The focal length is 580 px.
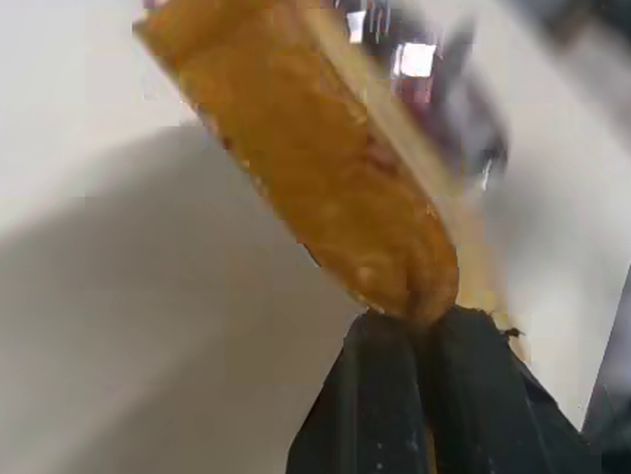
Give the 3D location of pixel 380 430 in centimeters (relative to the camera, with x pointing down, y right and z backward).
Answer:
(2.1, 0.7, -6.2)

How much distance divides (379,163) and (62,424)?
0.104 meters

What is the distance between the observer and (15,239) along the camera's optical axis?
0.517ft

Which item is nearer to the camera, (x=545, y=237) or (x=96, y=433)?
(x=96, y=433)

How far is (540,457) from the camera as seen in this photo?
5.9 centimetres

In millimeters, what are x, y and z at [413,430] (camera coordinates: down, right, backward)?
(21, 11, -62)

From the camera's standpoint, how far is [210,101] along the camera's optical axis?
0.274ft

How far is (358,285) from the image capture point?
0.083 m

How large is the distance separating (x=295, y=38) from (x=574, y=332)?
300 mm

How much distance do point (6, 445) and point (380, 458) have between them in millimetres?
104

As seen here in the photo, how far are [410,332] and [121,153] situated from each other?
13.9 centimetres

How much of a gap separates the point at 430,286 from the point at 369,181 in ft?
0.056

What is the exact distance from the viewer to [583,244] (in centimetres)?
41.1

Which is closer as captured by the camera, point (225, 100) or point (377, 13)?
point (225, 100)

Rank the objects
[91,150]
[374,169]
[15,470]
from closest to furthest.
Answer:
[374,169], [15,470], [91,150]

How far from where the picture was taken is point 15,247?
157 mm

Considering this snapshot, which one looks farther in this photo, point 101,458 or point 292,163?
point 101,458

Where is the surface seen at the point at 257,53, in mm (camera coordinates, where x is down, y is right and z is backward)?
(-24, -8, -80)

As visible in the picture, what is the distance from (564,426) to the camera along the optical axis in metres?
0.066

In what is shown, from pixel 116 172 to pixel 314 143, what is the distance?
0.409 feet

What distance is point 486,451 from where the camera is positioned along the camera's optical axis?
5.9cm

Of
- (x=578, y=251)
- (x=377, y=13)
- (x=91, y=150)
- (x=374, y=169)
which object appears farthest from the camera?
(x=578, y=251)

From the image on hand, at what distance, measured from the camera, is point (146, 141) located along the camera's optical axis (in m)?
0.201
